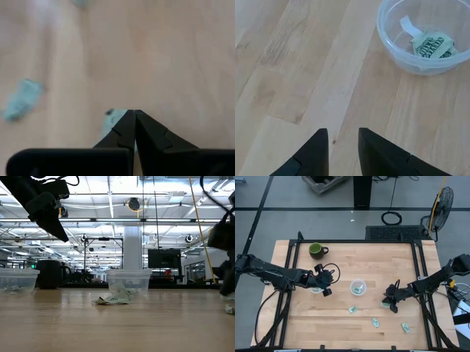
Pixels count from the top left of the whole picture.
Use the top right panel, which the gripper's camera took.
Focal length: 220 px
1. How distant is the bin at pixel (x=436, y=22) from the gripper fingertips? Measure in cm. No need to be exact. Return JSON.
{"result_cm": 22}
